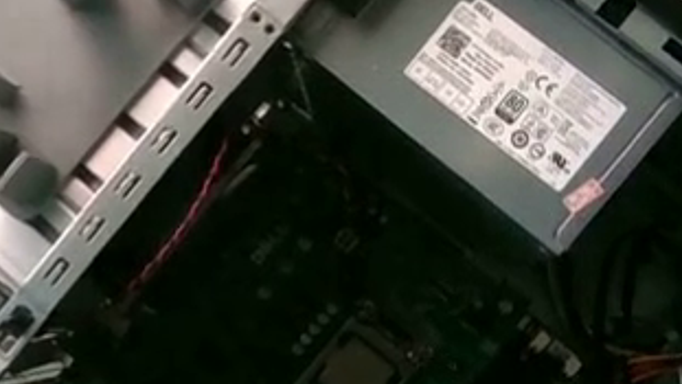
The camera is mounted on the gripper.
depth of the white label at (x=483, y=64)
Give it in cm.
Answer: 34.2 centimeters.
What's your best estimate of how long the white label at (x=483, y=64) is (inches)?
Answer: 3.1 inches.
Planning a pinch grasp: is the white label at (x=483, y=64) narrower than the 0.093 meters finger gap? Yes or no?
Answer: Yes.
